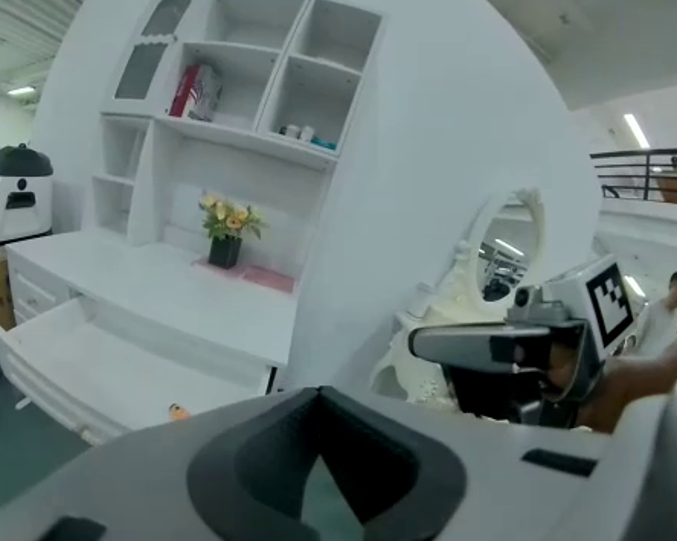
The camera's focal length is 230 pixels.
Q: How far away does point 163,191 sit from the point where this was shot?
A: 0.836 m
Q: How far away does point 252,75 sit from the point where this was shot?
A: 0.785 m
Q: How far away does point 453,169 sit from the point where this was shot?
A: 1.026 m
Q: How far away does point 212,267 sit from the point where this was shot?
A: 0.817 m
Q: How far away does point 377,383 sit from the point where this was shot?
A: 1.139 m
